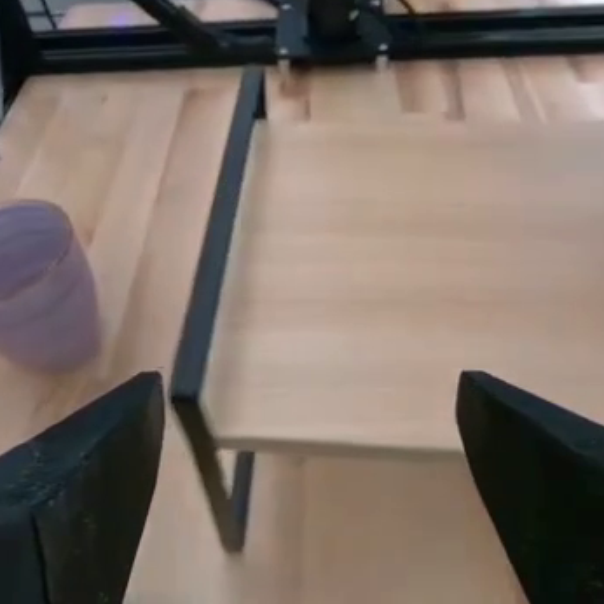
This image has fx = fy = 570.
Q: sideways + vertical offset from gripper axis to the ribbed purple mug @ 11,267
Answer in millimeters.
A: Move 188 mm to the left and 66 mm down.
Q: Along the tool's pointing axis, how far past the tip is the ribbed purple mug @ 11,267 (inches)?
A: Approximately 11.0 in.
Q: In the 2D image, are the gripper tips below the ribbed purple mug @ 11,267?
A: Yes.
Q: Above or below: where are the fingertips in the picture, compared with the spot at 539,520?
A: The fingertips appear above the spot at 539,520 in the picture.
